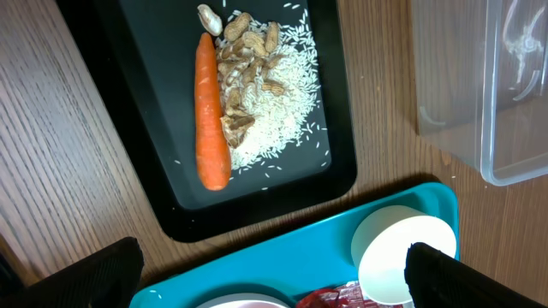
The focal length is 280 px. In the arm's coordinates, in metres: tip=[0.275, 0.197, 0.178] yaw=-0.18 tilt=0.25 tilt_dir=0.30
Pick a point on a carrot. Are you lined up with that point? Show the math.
Carrot: pixel (211, 146)
Spot straight below the gripper: (234, 133)
Error right in the image ≈ -0.020 m
Error up in the image ≈ -0.011 m
Image right, in the arm's axes = (cos(yaw), sin(yaw)) = (cos(-0.18), sin(-0.18)) = (0.984, -0.179)
Image up, in the arm's axes = (-sin(yaw), cos(yaw)) = (0.179, 0.984)
Move = error right * image right + error up * image up = -0.020 * (0.984, -0.179) + (-0.011) * (0.179, 0.984) = (-0.022, -0.007) m
Target = tip + move = (0.275, 0.197) + (-0.022, -0.007) = (0.253, 0.190) m
Length of the move = sqrt((-0.022)^2 + (-0.007)^2) = 0.023 m
Lined up (within 0.02 m)? 0.023 >= 0.02, so no
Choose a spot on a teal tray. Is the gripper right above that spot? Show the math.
Teal tray: pixel (297, 263)
Spot straight below the gripper: (234, 133)
Error right in the image ≈ 0.072 m
Error up in the image ≈ -0.177 m
Image right, in the arm's axes = (cos(yaw), sin(yaw)) = (cos(-0.18), sin(-0.18)) = (0.984, -0.179)
Image up, in the arm's axes = (-sin(yaw), cos(yaw)) = (0.179, 0.984)
Move = error right * image right + error up * image up = 0.072 * (0.984, -0.179) + (-0.177) * (0.179, 0.984) = (0.039, -0.187) m
Target = tip + move = (0.275, 0.197) + (0.039, -0.187) = (0.314, 0.010) m
Length of the move = sqrt(0.039^2 + (-0.187)^2) = 0.191 m
Lined up (within 0.02 m)? 0.191 >= 0.02, so no
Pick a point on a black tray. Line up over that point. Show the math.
Black tray: pixel (135, 34)
Spot straight below the gripper: (234, 133)
Error right in the image ≈ -0.075 m
Error up in the image ≈ 0.080 m
Image right, in the arm's axes = (cos(yaw), sin(yaw)) = (cos(-0.18), sin(-0.18)) = (0.984, -0.179)
Image up, in the arm's axes = (-sin(yaw), cos(yaw)) = (0.179, 0.984)
Move = error right * image right + error up * image up = -0.075 * (0.984, -0.179) + 0.080 * (0.179, 0.984) = (-0.059, 0.092) m
Target = tip + move = (0.275, 0.197) + (-0.059, 0.092) = (0.216, 0.289) m
Length of the move = sqrt((-0.059)^2 + 0.092^2) = 0.109 m
Lined up to begin with (within 0.02 m)? 0.109 >= 0.02, so no
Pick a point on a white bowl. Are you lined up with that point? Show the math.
White bowl: pixel (398, 227)
Spot straight below the gripper: (234, 133)
Error right in the image ≈ 0.167 m
Error up in the image ≈ -0.107 m
Image right, in the arm's axes = (cos(yaw), sin(yaw)) = (cos(-0.18), sin(-0.18)) = (0.984, -0.179)
Image up, in the arm's axes = (-sin(yaw), cos(yaw)) = (0.179, 0.984)
Move = error right * image right + error up * image up = 0.167 * (0.984, -0.179) + (-0.107) * (0.179, 0.984) = (0.145, -0.135) m
Target = tip + move = (0.275, 0.197) + (0.145, -0.135) = (0.420, 0.062) m
Length of the move = sqrt(0.145^2 + (-0.135)^2) = 0.198 m
Lined up (within 0.02 m)? 0.198 >= 0.02, so no
